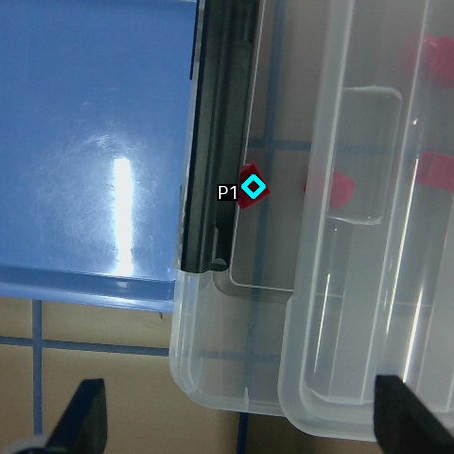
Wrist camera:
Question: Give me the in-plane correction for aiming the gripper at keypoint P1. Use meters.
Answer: 0.030 m to the right; 0.068 m up.

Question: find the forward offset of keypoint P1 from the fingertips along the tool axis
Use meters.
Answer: 0.241 m.

